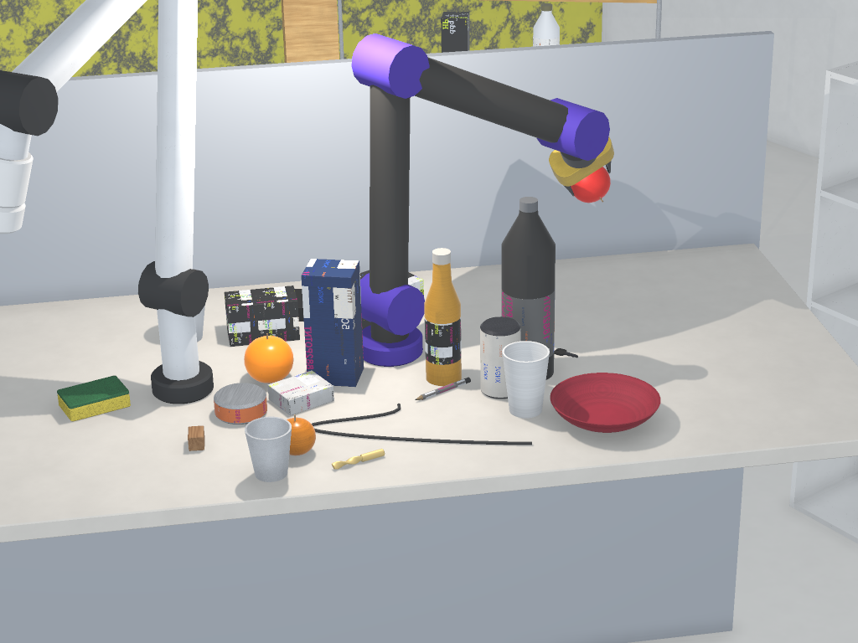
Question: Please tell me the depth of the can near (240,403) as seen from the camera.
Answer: 271 centimeters

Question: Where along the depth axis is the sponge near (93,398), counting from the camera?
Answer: 274 centimeters

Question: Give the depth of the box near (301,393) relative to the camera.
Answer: 275 centimeters

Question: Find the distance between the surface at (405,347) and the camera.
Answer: 288 centimeters

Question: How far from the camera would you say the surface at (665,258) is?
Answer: 327 centimeters

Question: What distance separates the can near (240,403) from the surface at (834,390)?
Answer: 97 centimeters

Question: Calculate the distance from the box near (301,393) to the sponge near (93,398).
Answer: 34 centimeters

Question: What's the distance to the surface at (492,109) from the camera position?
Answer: 277 centimeters

